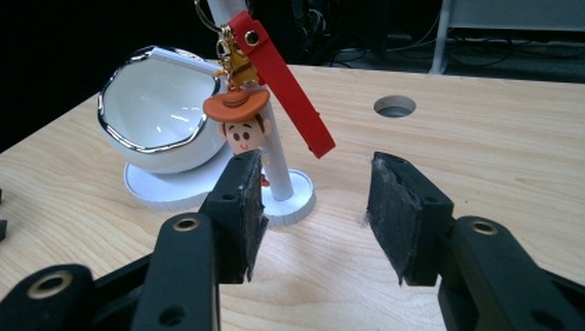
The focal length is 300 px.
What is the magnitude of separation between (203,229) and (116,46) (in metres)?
1.28

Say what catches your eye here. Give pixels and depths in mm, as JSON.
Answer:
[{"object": "red strap", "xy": [287, 83], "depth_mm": 185}, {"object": "cowboy keychain", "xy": [238, 124], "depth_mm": 180}]

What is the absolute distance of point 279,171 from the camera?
252 mm

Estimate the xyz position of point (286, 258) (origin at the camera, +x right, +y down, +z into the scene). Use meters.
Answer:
(-0.005, 0.077, 0.247)

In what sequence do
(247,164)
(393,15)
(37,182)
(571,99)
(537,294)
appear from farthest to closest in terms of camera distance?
(393,15), (37,182), (571,99), (247,164), (537,294)

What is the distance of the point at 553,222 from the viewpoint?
0.746 ft

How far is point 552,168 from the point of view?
263 mm

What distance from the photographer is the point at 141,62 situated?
0.986 ft

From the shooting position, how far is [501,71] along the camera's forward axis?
58.31 inches

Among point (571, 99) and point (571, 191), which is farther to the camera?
point (571, 99)

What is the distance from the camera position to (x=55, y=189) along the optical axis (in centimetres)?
38.1

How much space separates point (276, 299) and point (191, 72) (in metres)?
0.25

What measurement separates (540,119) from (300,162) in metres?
0.25

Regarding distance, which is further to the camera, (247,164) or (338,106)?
(338,106)

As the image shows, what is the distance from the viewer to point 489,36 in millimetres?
1649

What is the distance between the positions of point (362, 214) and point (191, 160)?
173 millimetres

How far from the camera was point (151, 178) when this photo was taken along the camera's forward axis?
33.7cm

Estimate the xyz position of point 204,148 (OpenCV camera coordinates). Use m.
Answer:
(-0.087, -0.017, 0.299)
